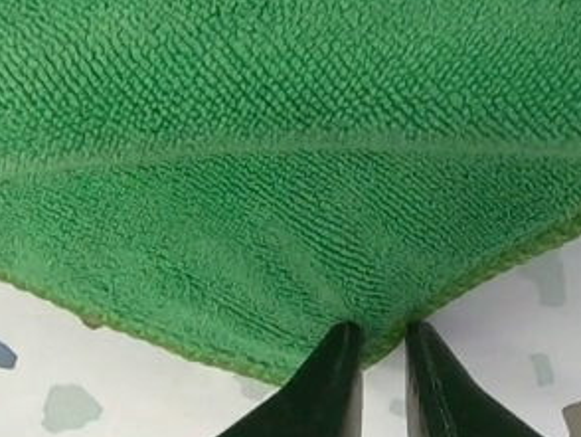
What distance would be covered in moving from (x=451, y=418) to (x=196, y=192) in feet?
0.18

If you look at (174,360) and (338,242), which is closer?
(338,242)

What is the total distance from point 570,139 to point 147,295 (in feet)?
0.26

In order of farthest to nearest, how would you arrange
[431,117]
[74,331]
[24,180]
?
[74,331] > [24,180] > [431,117]

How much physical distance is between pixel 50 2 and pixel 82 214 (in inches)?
1.50

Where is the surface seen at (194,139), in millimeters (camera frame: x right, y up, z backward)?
(-14, 11, -117)

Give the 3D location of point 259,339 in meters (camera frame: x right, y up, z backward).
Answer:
(-0.005, -0.023, -0.148)

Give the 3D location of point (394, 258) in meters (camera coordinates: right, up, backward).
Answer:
(0.017, -0.007, -0.129)

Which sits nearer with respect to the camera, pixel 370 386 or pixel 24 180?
pixel 24 180

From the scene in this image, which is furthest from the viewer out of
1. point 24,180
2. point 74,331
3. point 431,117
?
point 74,331

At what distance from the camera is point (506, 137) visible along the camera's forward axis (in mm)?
109

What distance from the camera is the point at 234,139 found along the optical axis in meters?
0.12

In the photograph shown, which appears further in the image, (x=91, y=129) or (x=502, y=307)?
(x=502, y=307)

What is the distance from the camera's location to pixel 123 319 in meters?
0.15

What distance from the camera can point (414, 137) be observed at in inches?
4.37

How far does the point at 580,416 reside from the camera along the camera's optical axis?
16.0cm

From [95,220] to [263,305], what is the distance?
32 millimetres

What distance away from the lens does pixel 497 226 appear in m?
0.12

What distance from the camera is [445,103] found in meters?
0.11

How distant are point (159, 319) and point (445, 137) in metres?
0.07

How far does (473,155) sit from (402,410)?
7.3 centimetres

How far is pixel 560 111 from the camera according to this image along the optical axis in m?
0.10

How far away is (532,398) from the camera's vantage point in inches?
6.18
